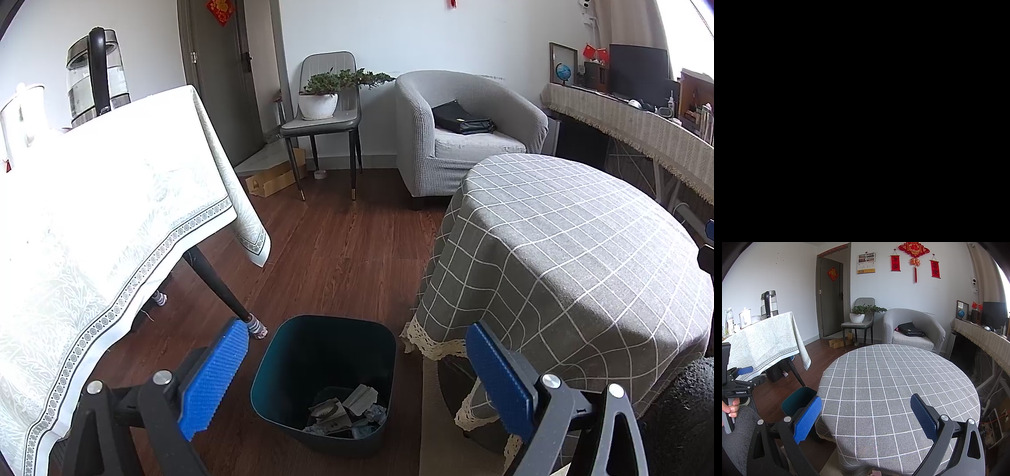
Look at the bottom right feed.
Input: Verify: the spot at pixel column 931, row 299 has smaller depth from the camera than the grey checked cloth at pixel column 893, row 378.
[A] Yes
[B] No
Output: B
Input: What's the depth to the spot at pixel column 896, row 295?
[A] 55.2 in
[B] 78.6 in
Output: A
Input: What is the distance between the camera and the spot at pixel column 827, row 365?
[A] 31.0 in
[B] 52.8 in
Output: B
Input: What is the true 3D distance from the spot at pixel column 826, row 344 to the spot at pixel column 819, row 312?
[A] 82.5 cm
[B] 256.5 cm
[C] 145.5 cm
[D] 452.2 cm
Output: A
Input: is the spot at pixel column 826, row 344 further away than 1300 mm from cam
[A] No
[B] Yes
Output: B
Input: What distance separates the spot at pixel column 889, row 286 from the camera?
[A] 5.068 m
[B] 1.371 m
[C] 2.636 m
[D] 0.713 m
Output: B
